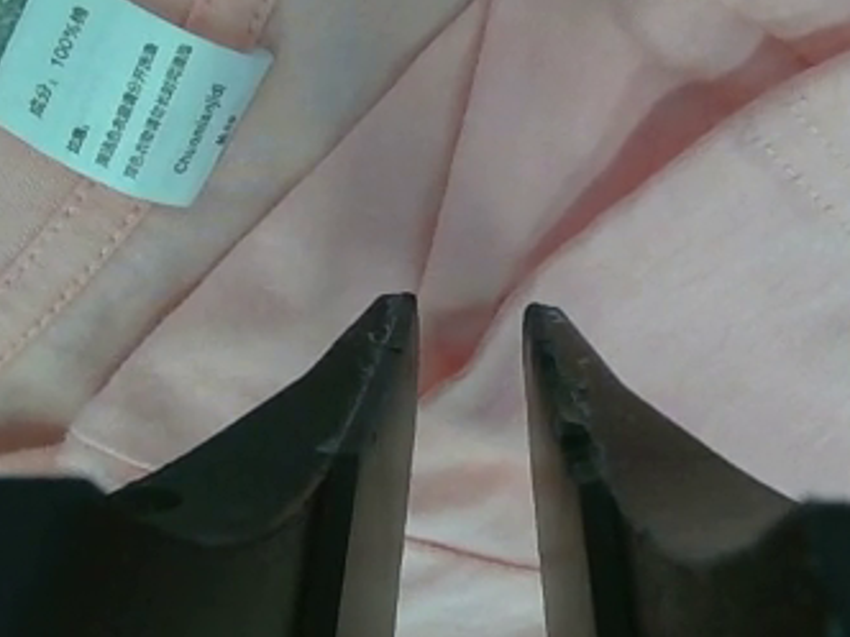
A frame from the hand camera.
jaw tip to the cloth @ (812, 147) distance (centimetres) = 5.8
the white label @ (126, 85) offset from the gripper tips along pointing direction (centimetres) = 2.1
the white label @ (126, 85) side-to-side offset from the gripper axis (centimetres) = left by 4.8
